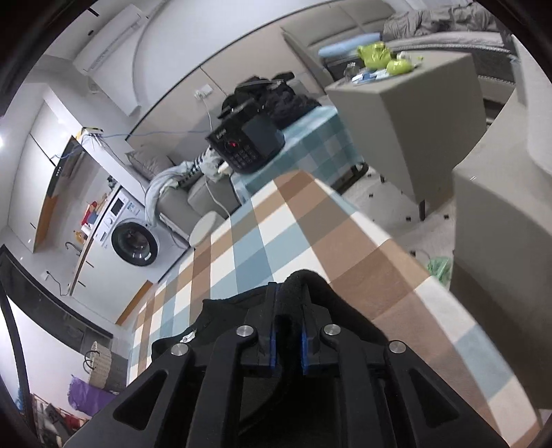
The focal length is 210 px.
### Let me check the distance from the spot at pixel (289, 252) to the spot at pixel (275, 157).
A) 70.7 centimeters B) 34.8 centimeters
A

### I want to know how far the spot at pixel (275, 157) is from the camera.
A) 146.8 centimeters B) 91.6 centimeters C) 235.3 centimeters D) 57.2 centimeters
B

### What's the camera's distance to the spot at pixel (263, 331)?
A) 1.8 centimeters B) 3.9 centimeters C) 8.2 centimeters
C

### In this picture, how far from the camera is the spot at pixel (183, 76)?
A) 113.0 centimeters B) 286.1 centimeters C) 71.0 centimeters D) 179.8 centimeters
D

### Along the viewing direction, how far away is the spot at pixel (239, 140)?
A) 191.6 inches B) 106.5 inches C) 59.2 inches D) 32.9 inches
D

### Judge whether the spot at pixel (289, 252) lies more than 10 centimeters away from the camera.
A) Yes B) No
A

